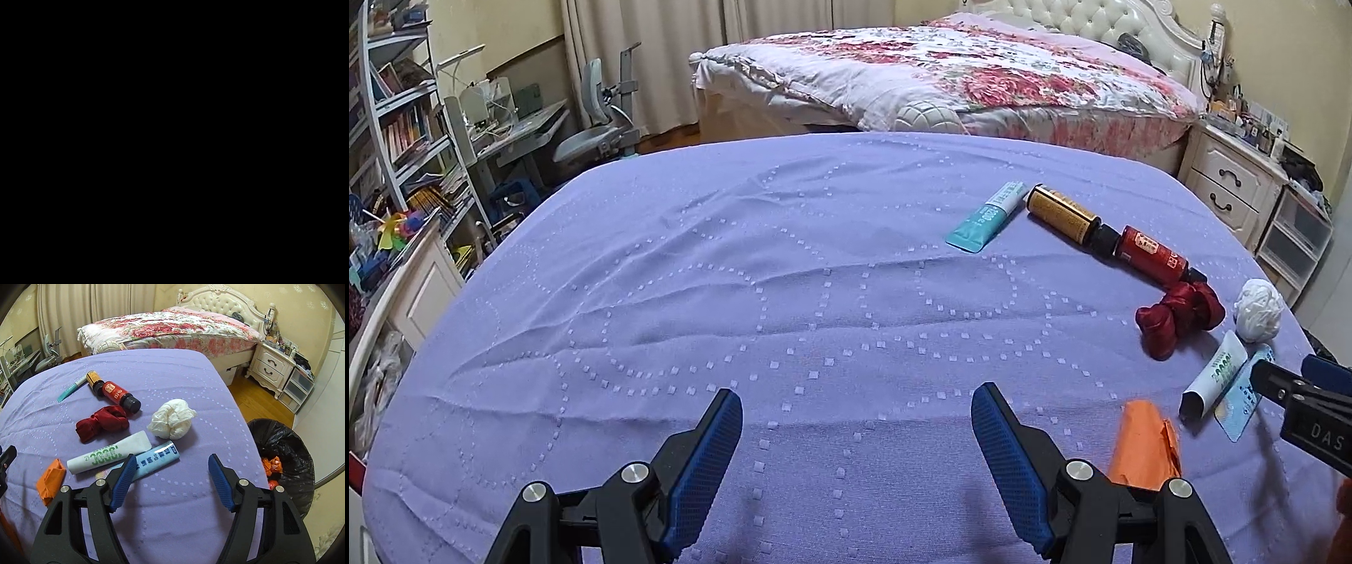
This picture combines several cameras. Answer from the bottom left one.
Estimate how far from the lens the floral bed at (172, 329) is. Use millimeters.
About 562 mm

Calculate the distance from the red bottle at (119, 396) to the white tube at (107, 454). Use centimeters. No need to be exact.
About 8 cm

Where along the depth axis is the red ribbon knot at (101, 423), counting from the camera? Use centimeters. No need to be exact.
About 13 cm

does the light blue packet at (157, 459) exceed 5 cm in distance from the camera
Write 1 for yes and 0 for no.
1

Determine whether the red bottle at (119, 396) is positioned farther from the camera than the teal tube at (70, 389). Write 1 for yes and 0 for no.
0

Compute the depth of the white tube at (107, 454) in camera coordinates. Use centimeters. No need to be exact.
About 12 cm

